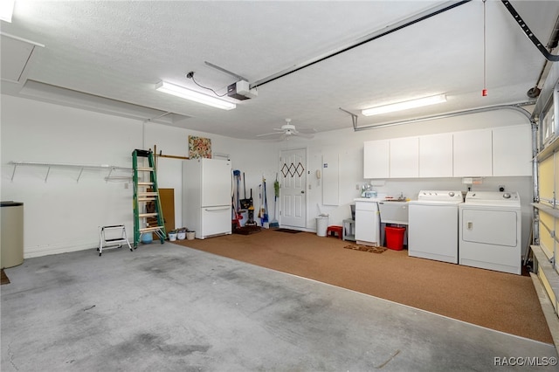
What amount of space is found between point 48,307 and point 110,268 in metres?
1.29

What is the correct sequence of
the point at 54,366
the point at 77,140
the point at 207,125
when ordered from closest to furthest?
the point at 54,366 → the point at 77,140 → the point at 207,125

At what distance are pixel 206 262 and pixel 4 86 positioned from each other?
4.11 metres

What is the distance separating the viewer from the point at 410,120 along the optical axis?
5523 millimetres

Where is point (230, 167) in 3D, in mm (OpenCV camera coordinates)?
(-1306, -497, 6949)

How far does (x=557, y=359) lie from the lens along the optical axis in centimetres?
196

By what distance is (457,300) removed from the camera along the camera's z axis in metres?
2.97

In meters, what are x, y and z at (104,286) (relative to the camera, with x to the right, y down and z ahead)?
(-2.22, 1.28, 3.33)

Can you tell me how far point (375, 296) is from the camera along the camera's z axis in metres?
3.07

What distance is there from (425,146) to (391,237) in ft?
6.37

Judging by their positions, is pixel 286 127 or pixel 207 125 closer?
pixel 286 127

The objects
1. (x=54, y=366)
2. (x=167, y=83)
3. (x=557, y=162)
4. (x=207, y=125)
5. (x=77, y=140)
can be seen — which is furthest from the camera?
(x=207, y=125)

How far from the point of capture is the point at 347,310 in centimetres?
271

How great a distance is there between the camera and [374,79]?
3629mm

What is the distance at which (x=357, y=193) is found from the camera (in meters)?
6.57

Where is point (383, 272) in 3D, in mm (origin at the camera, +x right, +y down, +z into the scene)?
(1572, 1296, 3957)

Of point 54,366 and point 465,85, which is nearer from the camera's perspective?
point 54,366

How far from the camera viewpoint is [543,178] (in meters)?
3.68

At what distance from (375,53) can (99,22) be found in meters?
2.77

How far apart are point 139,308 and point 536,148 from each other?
236 inches

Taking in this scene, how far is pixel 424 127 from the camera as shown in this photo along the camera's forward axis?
5.58 meters

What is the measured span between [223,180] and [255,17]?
478 cm

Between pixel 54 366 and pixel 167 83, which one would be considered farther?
pixel 167 83
